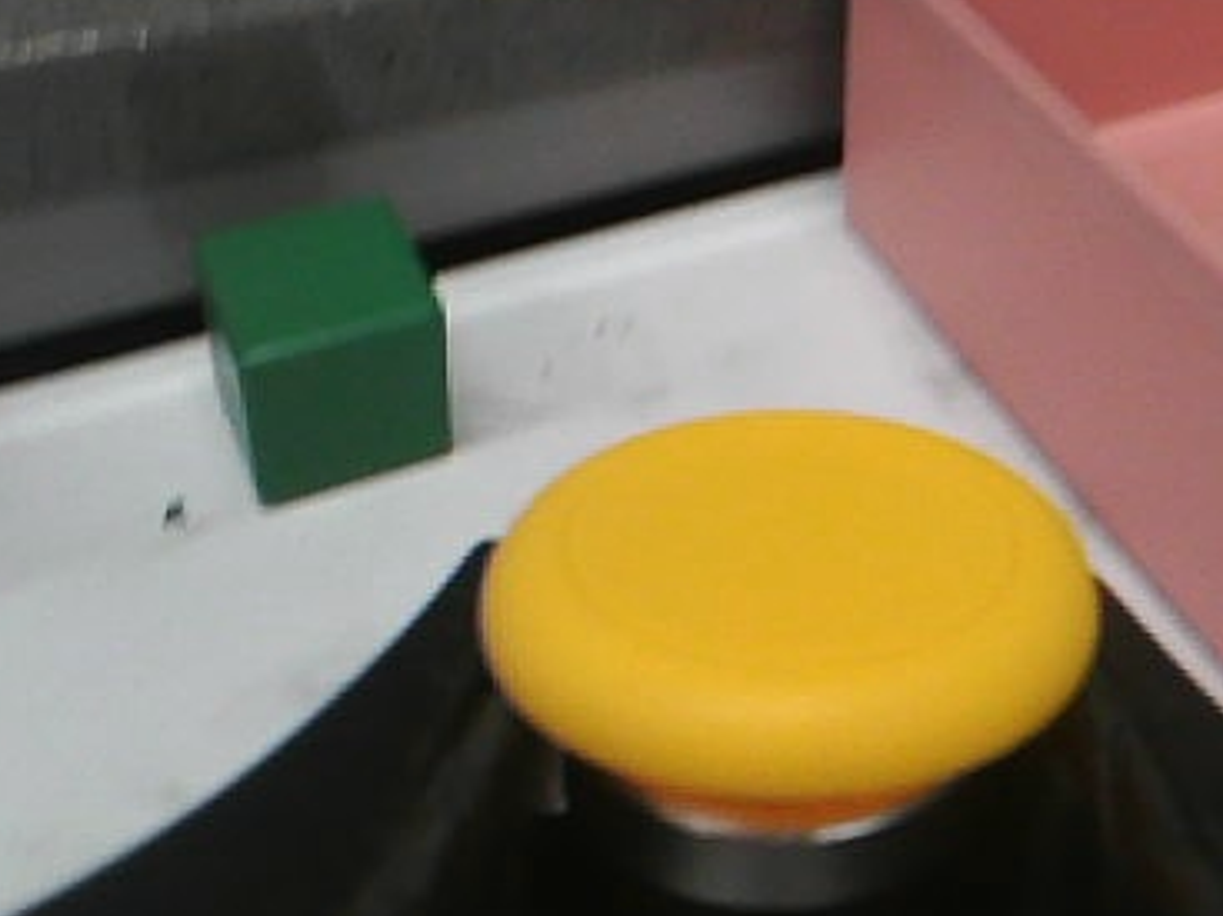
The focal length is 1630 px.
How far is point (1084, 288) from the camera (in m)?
0.39
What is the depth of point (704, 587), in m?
0.10
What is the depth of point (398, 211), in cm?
45.5
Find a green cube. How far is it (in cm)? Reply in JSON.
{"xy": [321, 308], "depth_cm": 38.7}
